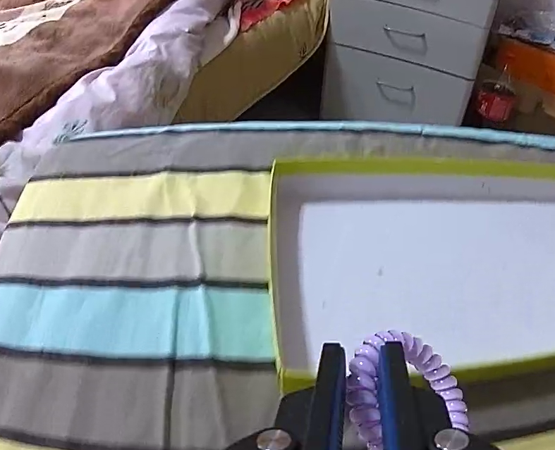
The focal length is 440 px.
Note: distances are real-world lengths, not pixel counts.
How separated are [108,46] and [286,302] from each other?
59.4cm

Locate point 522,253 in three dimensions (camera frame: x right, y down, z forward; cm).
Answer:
(17.1, 2.0, 27.0)

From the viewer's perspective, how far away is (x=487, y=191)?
30.4 centimetres

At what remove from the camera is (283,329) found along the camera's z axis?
0.768ft

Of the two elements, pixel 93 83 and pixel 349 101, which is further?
pixel 349 101

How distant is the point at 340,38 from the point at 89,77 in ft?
2.243

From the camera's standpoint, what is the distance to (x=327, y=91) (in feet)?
3.757

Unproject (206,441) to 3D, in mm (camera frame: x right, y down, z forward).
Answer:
(-39, 105, 193)

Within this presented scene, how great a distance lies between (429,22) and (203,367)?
0.940 m

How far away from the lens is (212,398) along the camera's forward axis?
210 millimetres

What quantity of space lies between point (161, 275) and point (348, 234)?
0.405ft

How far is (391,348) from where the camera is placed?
114 millimetres

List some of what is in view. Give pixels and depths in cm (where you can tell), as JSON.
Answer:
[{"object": "purple spiral hair tie", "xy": [440, 383]}, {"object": "striped cloth-covered table", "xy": [105, 253], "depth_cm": 27.6}]

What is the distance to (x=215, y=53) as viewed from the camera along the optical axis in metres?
0.757

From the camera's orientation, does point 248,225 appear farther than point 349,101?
No

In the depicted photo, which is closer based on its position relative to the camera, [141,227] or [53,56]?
[141,227]

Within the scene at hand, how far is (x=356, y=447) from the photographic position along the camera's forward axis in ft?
0.625

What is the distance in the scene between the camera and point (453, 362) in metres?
0.217
